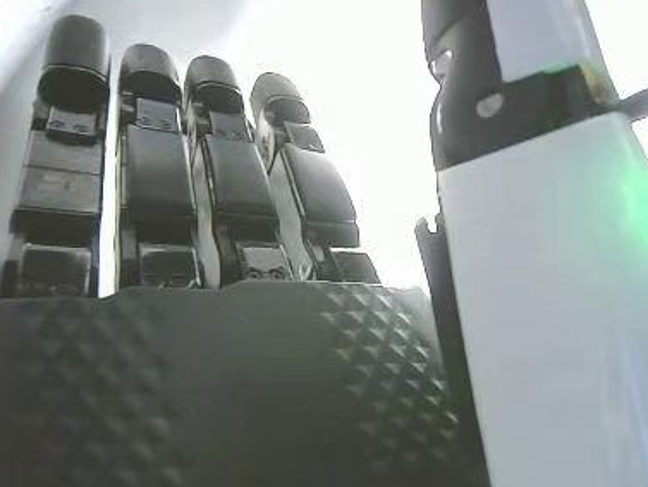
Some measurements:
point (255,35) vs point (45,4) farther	Point (255,35).
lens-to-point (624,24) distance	51.1 centimetres.
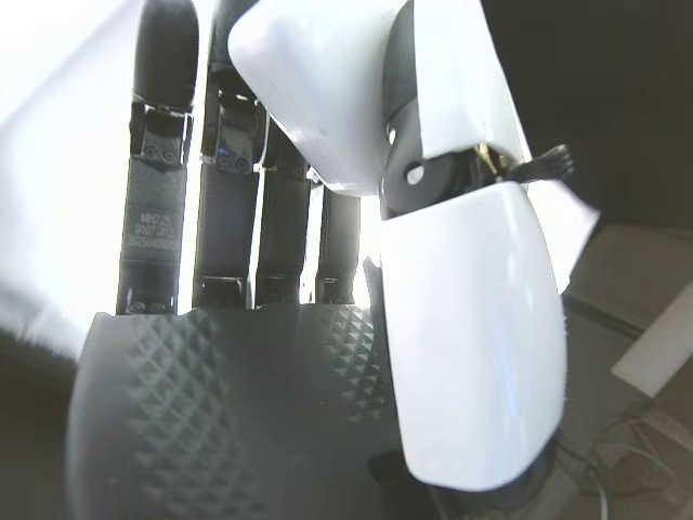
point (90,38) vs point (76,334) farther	Point (76,334).
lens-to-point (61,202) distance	35.7 centimetres.
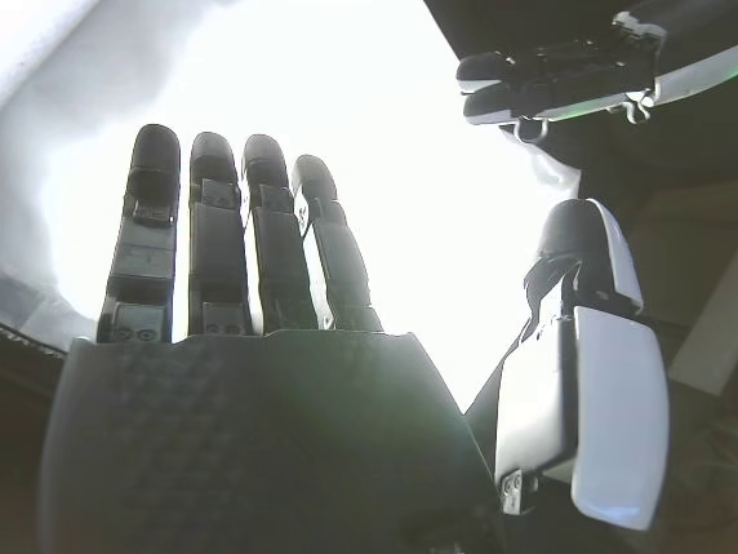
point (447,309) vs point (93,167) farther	Point (447,309).
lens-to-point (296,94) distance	57.7 centimetres.
